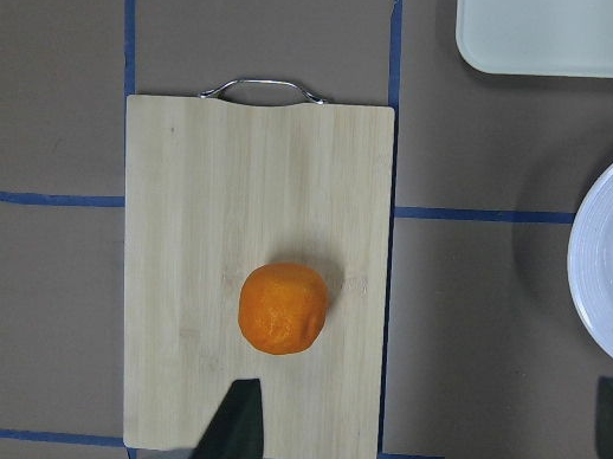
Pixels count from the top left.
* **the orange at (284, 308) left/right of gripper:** left
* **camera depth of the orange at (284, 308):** 430 mm
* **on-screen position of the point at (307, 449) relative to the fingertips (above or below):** below
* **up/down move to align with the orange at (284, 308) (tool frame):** down 60 mm
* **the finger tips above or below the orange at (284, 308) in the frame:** below
